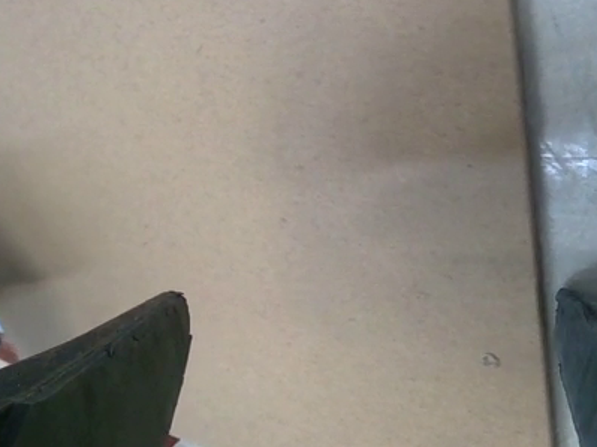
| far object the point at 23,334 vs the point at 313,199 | point at 23,334 |
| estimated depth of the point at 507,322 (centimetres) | 16.0 |
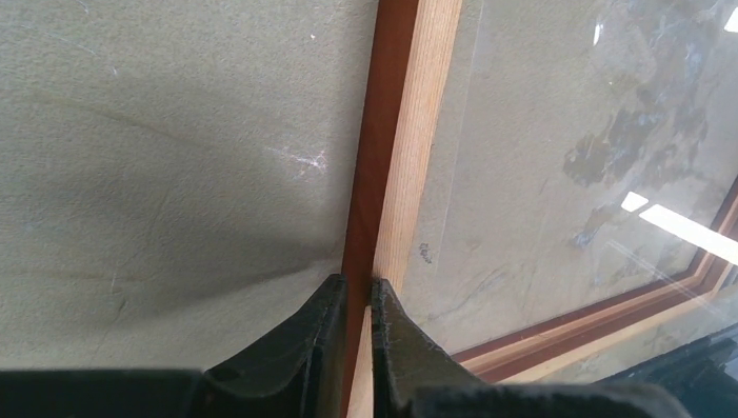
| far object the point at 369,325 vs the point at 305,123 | point at 369,325 |
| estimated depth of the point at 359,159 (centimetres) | 14.4 |
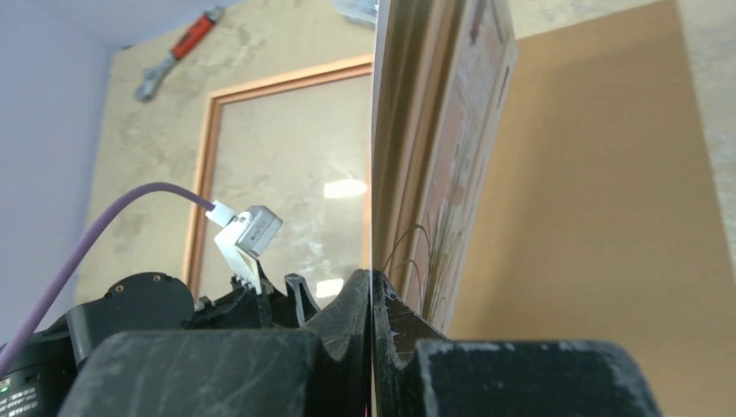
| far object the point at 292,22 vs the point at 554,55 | point at 292,22 |
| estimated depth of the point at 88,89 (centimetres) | 80.4 |
